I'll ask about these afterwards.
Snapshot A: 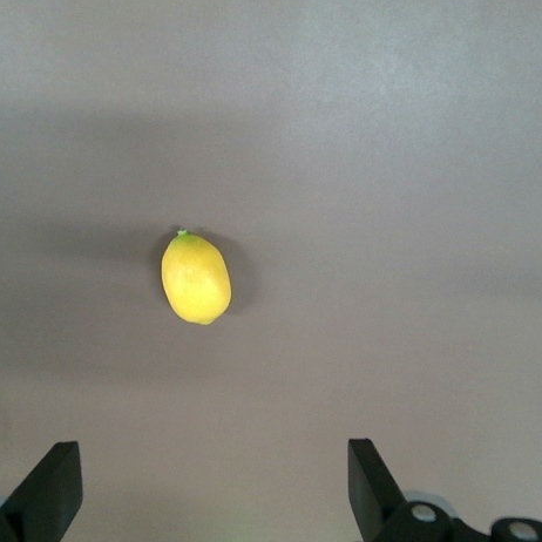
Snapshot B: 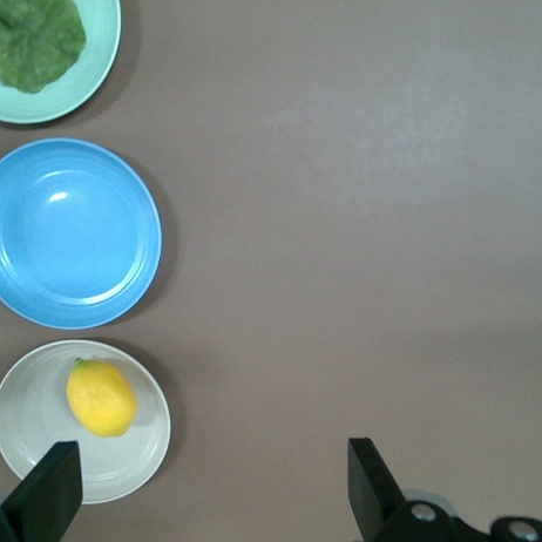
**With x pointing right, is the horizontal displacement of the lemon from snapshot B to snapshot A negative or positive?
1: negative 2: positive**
2

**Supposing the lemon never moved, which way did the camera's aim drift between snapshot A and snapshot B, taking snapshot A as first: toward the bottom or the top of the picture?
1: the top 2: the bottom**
1

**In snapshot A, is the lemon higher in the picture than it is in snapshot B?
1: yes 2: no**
1

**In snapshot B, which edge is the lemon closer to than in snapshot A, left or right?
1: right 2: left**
2

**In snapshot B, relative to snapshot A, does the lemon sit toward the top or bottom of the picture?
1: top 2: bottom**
2

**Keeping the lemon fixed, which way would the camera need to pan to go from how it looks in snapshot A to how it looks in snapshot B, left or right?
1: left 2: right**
2

